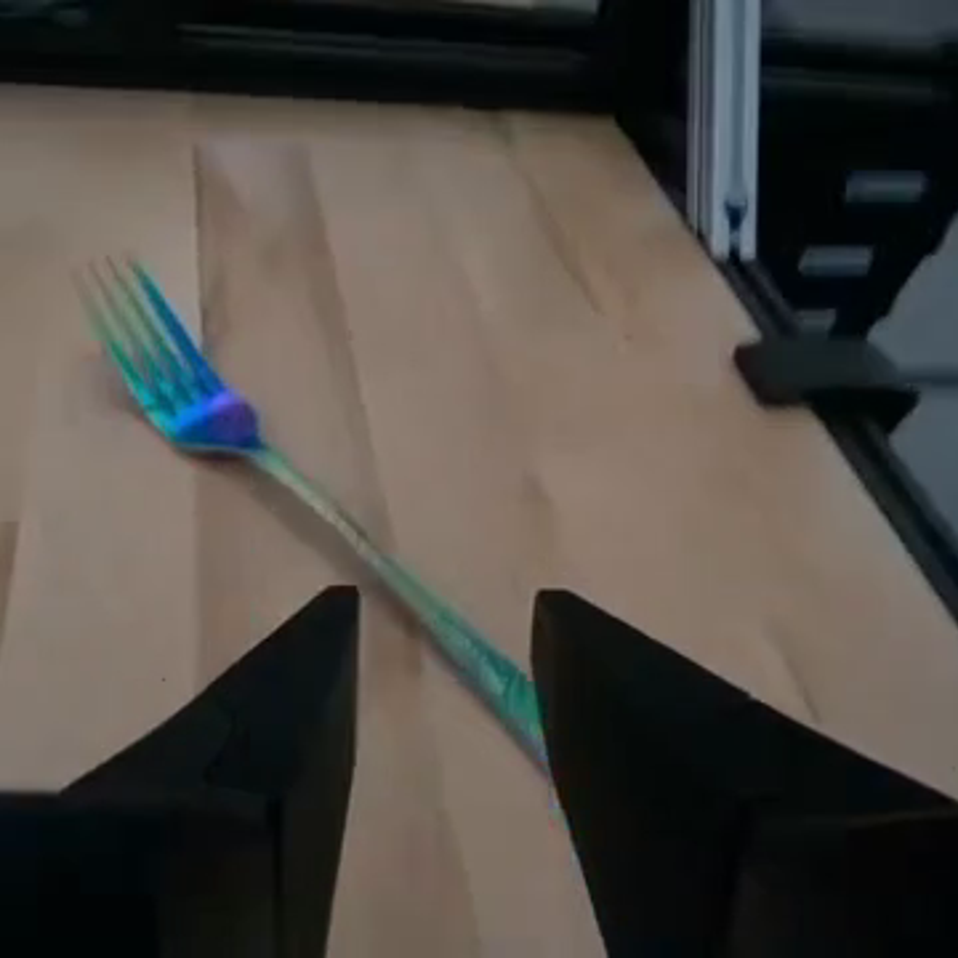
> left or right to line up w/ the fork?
Left.
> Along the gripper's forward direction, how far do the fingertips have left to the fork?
133 millimetres.
